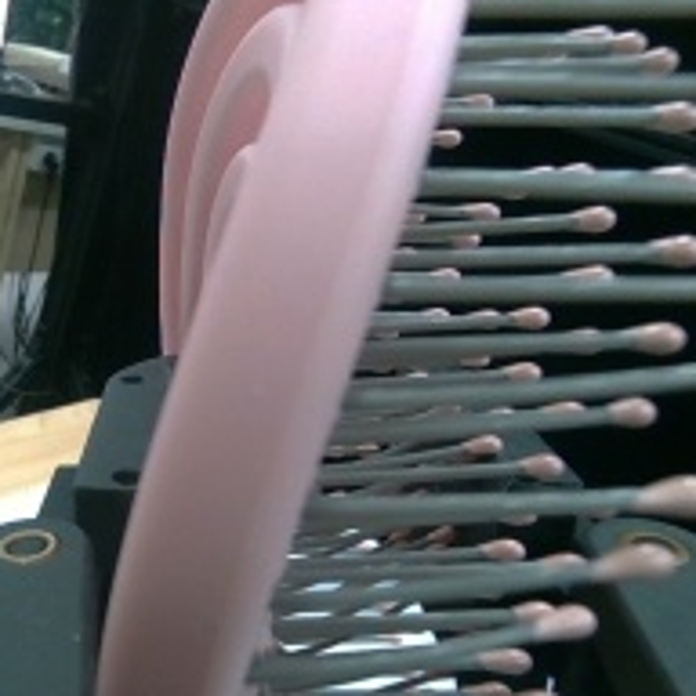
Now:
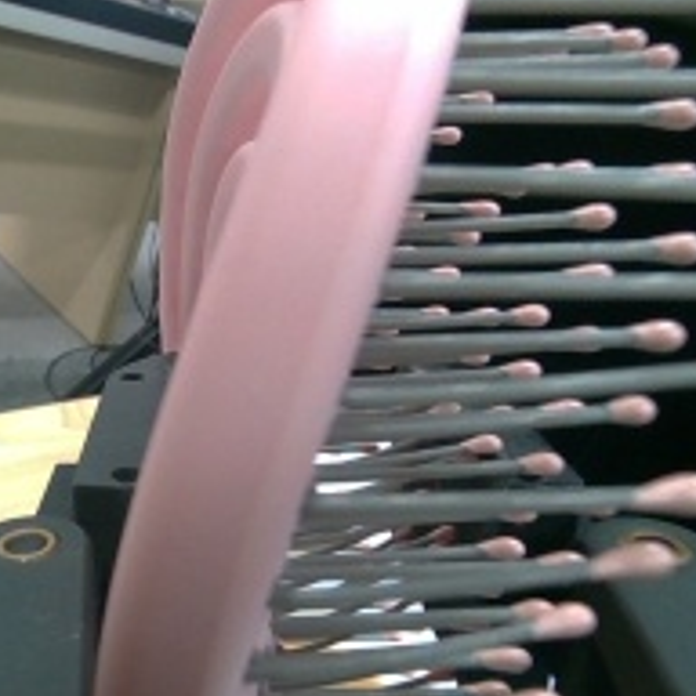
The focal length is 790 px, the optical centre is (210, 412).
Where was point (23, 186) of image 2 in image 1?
out of view
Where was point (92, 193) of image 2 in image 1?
out of view
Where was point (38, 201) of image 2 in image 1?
out of view
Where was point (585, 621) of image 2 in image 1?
on the gripper
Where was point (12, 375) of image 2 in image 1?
out of view
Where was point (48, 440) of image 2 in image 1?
out of view
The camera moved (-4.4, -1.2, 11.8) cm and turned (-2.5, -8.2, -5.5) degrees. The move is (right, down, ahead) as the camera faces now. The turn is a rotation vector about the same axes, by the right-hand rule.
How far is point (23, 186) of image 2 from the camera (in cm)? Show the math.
Match in image 1: out of view, so can't triangulate
Depth by eye ≈ 155.9 cm
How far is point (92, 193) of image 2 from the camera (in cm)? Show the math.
Match in image 1: out of view, so can't triangulate
Depth by eye ≈ 167.0 cm
